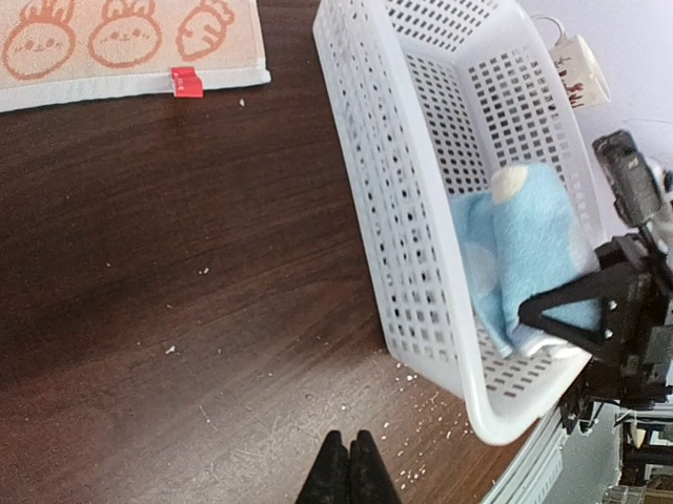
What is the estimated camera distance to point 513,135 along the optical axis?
1.070 ft

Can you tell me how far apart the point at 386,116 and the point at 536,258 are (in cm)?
12.3

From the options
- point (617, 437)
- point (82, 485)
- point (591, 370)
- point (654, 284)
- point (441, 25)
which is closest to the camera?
point (82, 485)

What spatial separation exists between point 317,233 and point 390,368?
110 mm

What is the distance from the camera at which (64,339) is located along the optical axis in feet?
0.451

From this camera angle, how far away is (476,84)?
1.097ft

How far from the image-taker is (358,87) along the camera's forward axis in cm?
20.4

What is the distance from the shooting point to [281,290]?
0.210 m

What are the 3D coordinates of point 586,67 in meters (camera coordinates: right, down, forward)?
(0.271, -0.219, 0.294)

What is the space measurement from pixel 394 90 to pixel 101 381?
21.0cm

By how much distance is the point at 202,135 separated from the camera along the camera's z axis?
19.3 centimetres

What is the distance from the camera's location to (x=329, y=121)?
24.8cm

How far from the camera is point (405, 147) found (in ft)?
0.553

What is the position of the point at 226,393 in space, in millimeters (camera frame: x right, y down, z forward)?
(-67, 74, 182)

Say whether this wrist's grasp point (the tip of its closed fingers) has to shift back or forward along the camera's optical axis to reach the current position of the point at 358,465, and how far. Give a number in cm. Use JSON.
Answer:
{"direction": "back", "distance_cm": 2.1}

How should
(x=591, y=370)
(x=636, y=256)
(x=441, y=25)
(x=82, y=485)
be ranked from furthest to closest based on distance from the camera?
(x=591, y=370), (x=441, y=25), (x=636, y=256), (x=82, y=485)

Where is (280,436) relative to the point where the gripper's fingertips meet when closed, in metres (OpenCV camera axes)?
(-0.041, 0.053, 0.102)

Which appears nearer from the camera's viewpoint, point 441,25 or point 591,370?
point 441,25

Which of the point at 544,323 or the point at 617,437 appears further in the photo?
the point at 617,437

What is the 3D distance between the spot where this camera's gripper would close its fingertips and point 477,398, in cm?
9.1

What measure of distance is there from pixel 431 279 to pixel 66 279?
190mm

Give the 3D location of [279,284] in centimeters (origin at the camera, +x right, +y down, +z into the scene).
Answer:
(-4.0, 1.3, 21.0)

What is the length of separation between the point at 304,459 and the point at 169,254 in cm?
14.9

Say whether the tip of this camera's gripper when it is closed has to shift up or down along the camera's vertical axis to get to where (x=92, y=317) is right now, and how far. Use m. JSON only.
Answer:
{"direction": "up", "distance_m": 0.024}

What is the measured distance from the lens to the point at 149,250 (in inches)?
6.68

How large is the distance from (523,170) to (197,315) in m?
0.205

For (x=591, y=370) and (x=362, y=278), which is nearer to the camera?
(x=362, y=278)
